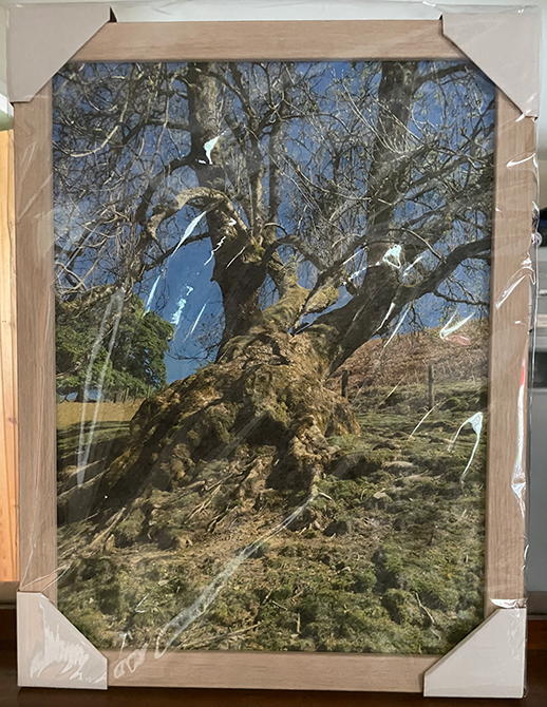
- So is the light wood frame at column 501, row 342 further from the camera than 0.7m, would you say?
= No.
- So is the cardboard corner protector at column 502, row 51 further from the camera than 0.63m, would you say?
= No.
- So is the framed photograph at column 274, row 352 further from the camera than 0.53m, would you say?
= No.
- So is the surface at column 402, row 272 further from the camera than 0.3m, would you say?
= Yes.
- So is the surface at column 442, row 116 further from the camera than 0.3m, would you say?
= Yes.
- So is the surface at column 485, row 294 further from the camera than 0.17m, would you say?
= Yes.
